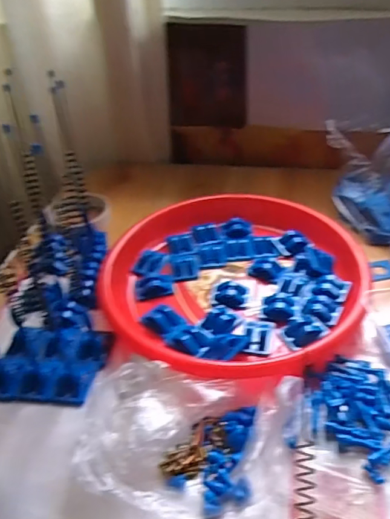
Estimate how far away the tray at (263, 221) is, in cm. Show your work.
Edges: (98, 287), (370, 287)
True span ≈ 32.2 cm
Apparent span = 370 - 98 = 272 px
Focal length ≈ 470 px
Distance = focal length * true span / apparent span = 470 * 32.2 / 272 = 55.6 cm
